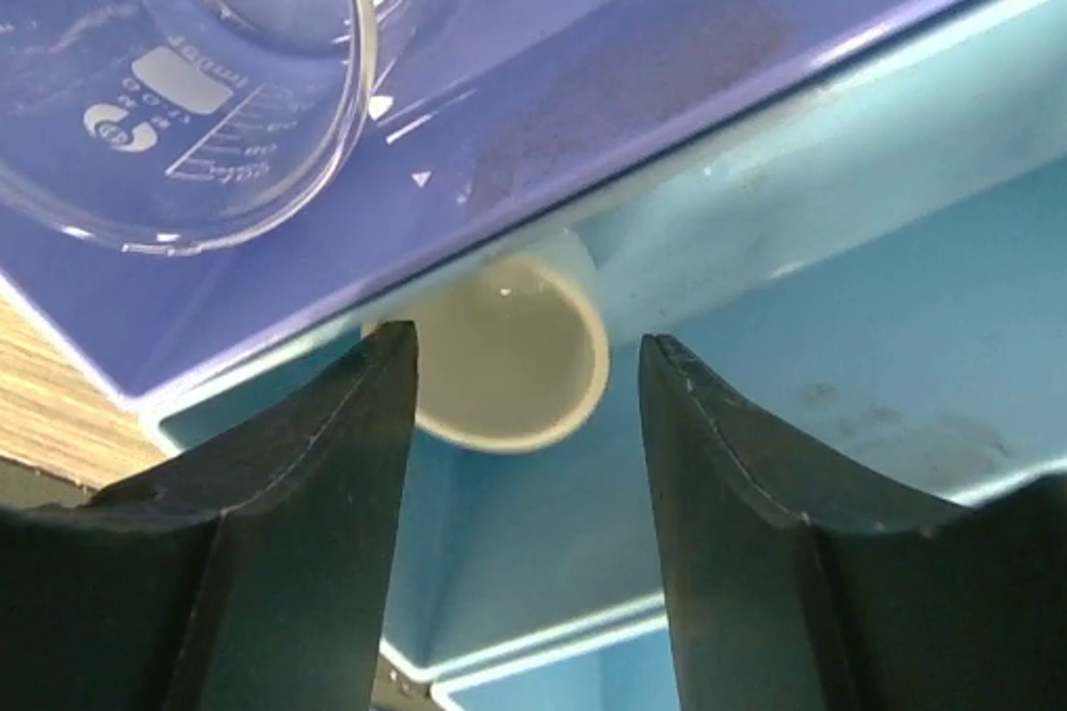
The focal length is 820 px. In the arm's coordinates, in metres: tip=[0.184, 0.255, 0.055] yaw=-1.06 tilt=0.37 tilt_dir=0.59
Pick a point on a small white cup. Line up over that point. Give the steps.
Small white cup: pixel (516, 349)
Where the gripper would land: (527, 320)
Error right in the image ≈ -0.002 m
Error up in the image ≈ -0.006 m
Image right, in the arm's axes = (cos(yaw), sin(yaw)) = (cos(-1.06), sin(-1.06)) = (0.489, -0.872)
Image up, in the arm's axes = (-sin(yaw), cos(yaw)) = (0.872, 0.489)
Move = error right × image right + error up × image up = -0.002 × (0.489, -0.872) + (-0.006) × (0.872, 0.489) = (-0.006, -0.001) m
Target = tip + move = (0.184, 0.255) + (-0.006, -0.001) = (0.178, 0.254) m
Distance to move = √((-0.006)² + (-0.001)²) = 0.006 m
Already lined up (within 0.02 m)? 0.006 < 0.02, so yes
